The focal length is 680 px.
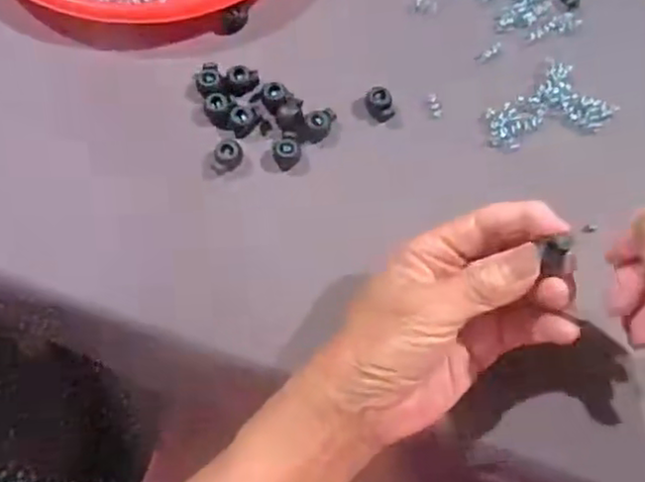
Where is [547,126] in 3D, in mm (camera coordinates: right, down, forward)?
(128, -66, 390)

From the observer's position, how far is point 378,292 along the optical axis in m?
0.31

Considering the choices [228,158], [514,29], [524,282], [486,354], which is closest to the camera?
[524,282]

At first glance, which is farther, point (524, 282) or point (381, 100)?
point (381, 100)

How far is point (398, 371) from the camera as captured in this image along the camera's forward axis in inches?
11.43

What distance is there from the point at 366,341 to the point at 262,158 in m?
0.13

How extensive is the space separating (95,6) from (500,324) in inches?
11.33

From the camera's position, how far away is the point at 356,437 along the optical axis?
0.31 m

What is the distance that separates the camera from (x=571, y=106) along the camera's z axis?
0.39m

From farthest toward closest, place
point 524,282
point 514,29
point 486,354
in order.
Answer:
point 514,29 → point 486,354 → point 524,282

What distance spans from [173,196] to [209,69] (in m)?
0.07

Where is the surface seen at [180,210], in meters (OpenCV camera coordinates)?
(-0.081, -0.017, 0.390)

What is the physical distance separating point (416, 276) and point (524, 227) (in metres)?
0.05

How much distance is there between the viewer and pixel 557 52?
412 millimetres

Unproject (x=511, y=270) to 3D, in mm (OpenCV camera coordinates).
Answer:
(81, 13, 291)

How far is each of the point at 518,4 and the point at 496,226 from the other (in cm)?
18.3

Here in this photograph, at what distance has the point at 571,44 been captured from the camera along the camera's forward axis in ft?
1.36

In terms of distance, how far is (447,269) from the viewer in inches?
12.26

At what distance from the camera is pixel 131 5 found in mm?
399

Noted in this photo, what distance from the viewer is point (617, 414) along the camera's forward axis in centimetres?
34.9

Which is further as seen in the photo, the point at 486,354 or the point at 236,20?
the point at 236,20

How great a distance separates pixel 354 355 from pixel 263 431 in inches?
2.25
